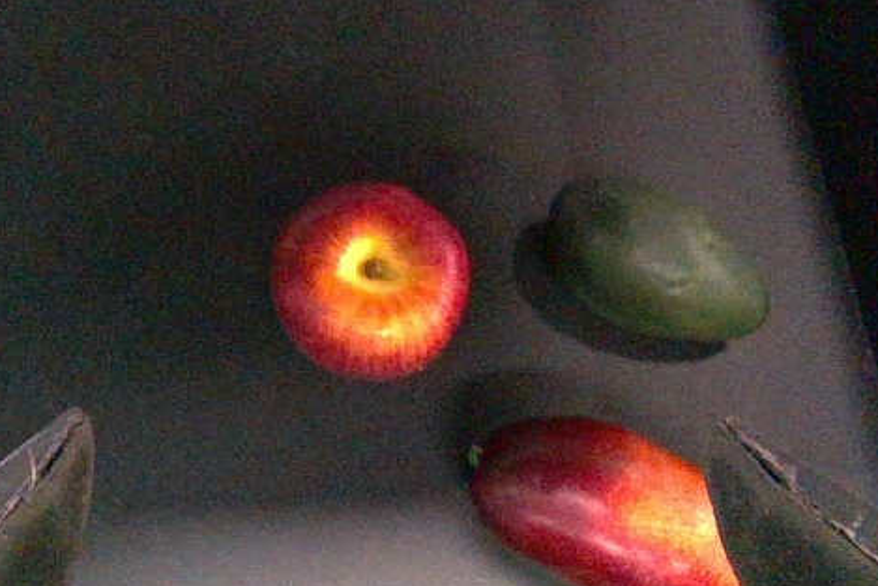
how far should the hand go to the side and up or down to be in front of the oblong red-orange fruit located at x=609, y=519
right 3.4 inches, down 5.3 inches
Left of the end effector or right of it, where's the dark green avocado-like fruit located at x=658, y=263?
right
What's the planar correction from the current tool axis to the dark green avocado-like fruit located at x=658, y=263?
right 4.8 inches, down 3.0 inches
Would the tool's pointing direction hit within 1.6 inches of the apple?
nope
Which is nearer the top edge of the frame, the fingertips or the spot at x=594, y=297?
the spot at x=594, y=297
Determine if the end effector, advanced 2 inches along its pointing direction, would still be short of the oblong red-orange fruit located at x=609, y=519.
yep
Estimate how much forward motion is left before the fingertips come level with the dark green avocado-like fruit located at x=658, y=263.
7.3 inches
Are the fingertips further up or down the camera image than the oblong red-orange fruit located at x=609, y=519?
up
